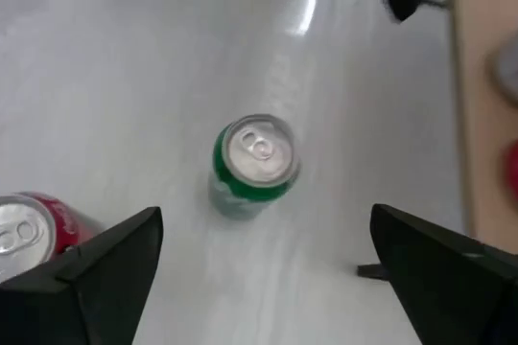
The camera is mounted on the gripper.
Robot self-check: advance 6 inches in gripper direction; still short of the green Sprite can at (256, 164)? Format: JSON
=> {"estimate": false}
the red Coca-Cola can at (22, 228) relative to the jaws, all three axes please
Use inches. Format: JSON Count right and down and forward as positive.
=> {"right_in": -5.3, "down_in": 1.5, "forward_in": 2.4}
